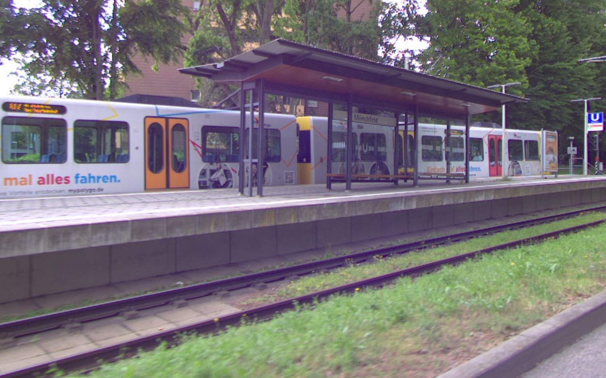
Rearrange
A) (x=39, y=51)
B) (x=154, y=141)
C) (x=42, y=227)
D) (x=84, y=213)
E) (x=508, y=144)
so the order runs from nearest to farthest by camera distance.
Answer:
(x=42, y=227) < (x=84, y=213) < (x=154, y=141) < (x=39, y=51) < (x=508, y=144)

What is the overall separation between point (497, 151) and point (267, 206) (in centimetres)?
1974

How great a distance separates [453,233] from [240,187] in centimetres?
627

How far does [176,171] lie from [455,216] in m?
8.99

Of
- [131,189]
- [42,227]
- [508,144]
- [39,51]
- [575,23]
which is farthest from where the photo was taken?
[575,23]

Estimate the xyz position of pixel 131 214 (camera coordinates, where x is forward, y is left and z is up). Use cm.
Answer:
(788, 275, -40)

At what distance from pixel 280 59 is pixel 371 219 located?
4.44 meters

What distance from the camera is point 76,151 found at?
41.6ft

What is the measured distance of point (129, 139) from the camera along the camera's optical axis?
13.5 meters

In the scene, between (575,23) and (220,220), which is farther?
(575,23)

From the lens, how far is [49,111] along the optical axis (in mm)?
12160

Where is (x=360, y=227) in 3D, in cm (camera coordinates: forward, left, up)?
(1238, -139, -89)

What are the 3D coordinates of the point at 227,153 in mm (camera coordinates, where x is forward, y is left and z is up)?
(16993, 2612, 1191)

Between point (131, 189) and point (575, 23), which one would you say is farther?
point (575, 23)

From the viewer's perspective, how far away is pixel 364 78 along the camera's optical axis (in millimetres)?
13171

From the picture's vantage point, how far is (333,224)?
38.3 ft

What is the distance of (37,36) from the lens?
67.1ft

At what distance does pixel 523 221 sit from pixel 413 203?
4.66 m

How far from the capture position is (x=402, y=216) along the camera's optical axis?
13606 millimetres

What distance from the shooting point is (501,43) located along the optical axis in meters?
34.2

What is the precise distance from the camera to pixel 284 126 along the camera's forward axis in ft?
57.0

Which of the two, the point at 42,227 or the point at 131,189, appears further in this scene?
the point at 131,189

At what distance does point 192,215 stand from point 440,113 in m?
12.1
